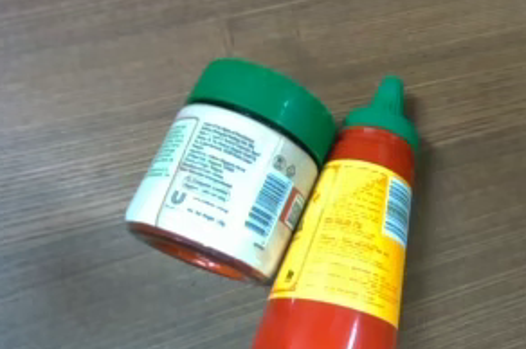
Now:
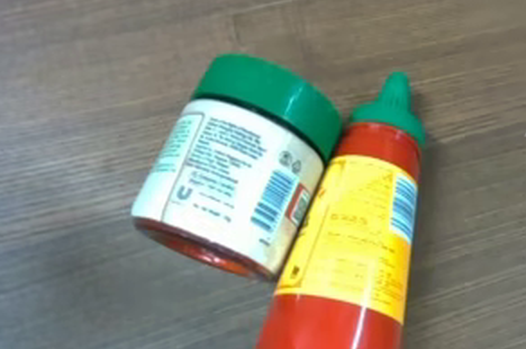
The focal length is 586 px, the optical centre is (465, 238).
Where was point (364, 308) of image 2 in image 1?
[359, 312]
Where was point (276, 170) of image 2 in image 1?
[270, 174]
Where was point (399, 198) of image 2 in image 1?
[392, 202]
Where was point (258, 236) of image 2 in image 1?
[252, 240]
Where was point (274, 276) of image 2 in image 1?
[269, 280]
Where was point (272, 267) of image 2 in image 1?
[267, 271]
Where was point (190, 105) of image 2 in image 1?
[184, 109]
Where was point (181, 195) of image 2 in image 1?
[174, 199]
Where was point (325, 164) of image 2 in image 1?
[319, 168]
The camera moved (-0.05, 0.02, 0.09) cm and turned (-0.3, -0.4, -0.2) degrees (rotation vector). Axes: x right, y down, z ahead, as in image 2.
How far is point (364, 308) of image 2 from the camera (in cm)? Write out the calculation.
In image 1: (359, 312)
Lens distortion: small
Without the rotation = (359, 312) rotated by (0.3, 0.4, 0.2) degrees = (363, 308)
Parallax in x = 363 - 364 = -1 px, too small to triangulate
Depth by eye ≈ 24.3 cm
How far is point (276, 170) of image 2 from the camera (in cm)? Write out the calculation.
In image 1: (270, 174)
Lens distortion: small
Without the rotation = (270, 174) rotated by (0.3, 0.4, 0.2) degrees = (275, 170)
Parallax in x = 275 - 276 = -1 px, too small to triangulate
Depth by eye ≈ 24.5 cm
